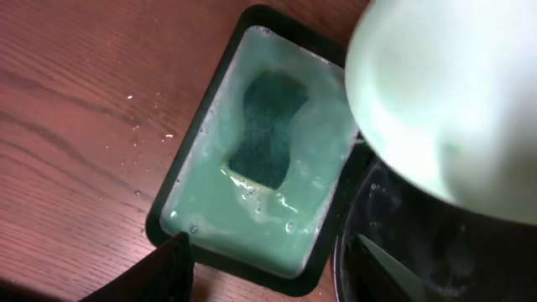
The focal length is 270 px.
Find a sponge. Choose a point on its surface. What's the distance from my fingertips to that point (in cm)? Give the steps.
Where the fingertips would meet: at (267, 248), depth ≈ 9.5 cm
Sponge: at (274, 95), depth ≈ 31.3 cm
Ahead = object depth - fingertip depth = 31.3 - 9.5 = 21.8 cm
Right of the fingertips ≈ 0.6 cm
Down from the fingertips ≈ -9.8 cm
Total distance = sqrt(ahead^2 + right^2 + down^2) = sqrt(21.8^2 + 0.6^2 + (-9.8)^2) = 23.9 cm
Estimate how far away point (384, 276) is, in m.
0.07
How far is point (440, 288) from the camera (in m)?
0.35
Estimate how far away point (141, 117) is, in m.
0.30
